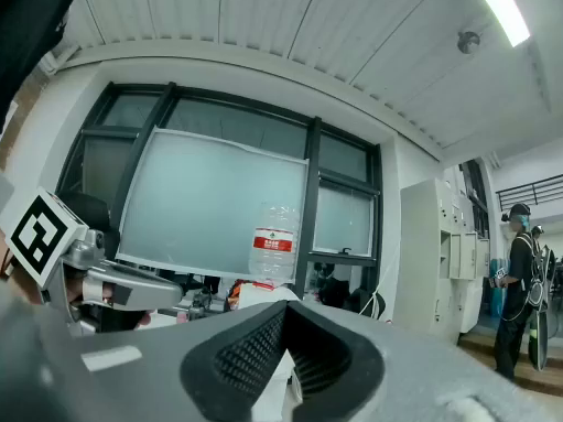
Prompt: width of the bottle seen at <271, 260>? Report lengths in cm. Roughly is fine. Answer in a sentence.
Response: The true width of the bottle seen at <271, 260> is 21 cm.

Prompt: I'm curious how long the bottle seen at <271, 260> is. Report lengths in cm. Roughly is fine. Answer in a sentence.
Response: At its longest, the bottle seen at <271, 260> measures roughly 37 cm.

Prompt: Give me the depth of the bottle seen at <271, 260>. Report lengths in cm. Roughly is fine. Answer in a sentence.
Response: The bottle seen at <271, 260> is at a depth of 77 cm.

